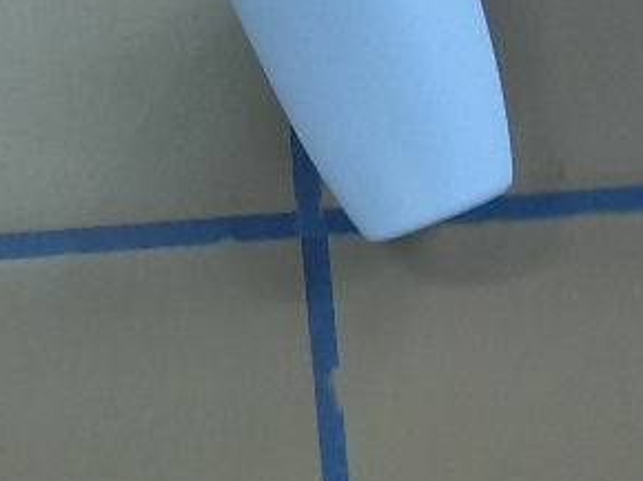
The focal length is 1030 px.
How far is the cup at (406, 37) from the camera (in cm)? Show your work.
Real span ≈ 7.1 cm
Opposite edges: (273, 89), (482, 8)
Span in pixels = √((482 − 273)² + (89 − 8)²) = 224 px
Depth = focal length × real span / span in pixels = 1030 × 7.1 / 224 = 32.6 cm
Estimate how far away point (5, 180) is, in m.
0.383
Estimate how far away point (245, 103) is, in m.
0.380
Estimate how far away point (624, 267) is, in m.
0.382
